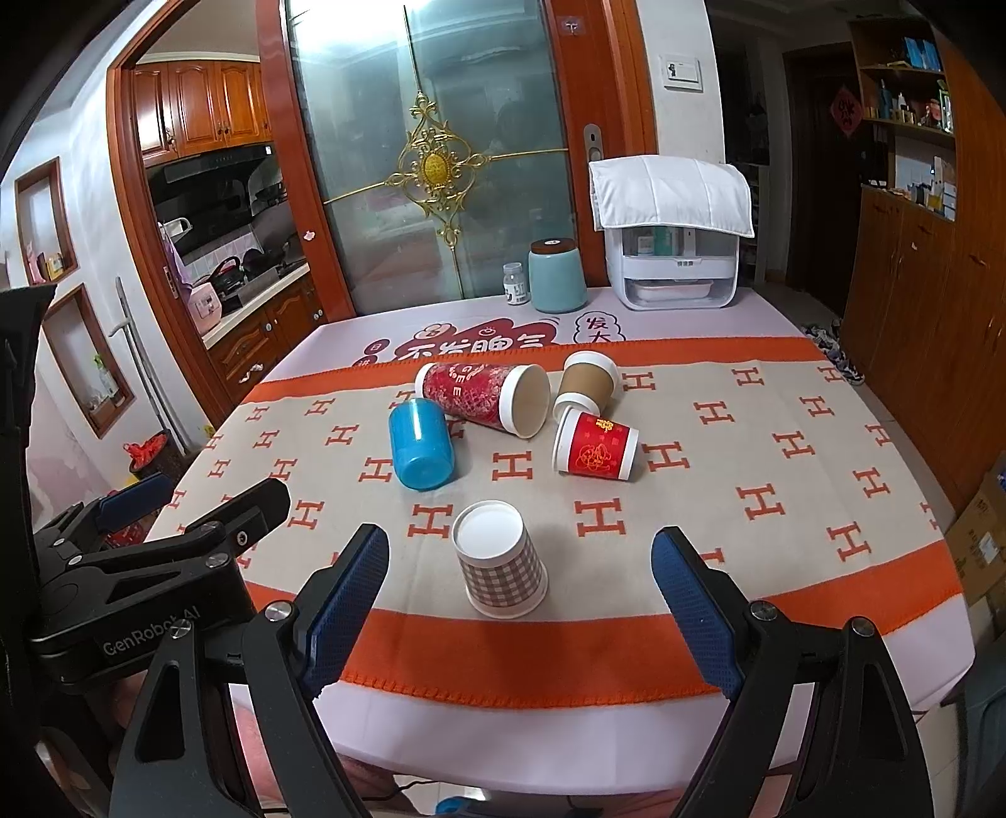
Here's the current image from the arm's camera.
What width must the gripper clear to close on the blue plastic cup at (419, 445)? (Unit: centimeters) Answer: Something like 6.8 cm.
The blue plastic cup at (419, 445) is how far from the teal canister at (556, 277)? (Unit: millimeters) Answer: That's roughly 461 mm.
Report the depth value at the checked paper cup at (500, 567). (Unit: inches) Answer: It's roughly 10.4 in from the lens.
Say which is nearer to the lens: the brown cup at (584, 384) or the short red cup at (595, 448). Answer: It looks like the short red cup is nearer.
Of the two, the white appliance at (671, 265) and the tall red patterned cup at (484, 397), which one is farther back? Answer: The white appliance is further.
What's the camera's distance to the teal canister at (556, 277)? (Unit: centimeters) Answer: That's 69.9 cm.
